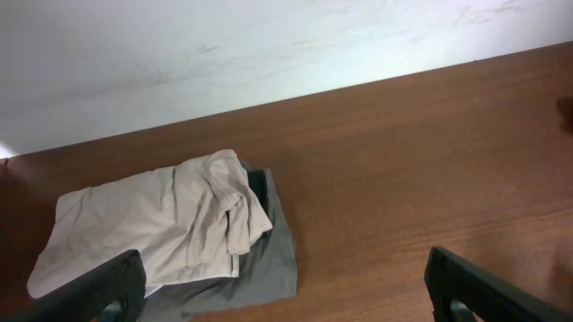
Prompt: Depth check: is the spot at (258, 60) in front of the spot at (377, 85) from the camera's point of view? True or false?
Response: true

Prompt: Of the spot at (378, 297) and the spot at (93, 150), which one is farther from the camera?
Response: the spot at (93, 150)

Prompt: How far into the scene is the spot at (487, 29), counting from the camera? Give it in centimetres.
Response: 67.5 cm

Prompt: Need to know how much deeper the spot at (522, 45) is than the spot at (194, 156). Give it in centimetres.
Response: 10.7 cm

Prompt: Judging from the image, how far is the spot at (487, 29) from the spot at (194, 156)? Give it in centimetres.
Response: 73.6 cm

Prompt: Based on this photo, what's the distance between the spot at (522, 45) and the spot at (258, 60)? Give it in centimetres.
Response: 68.2 cm

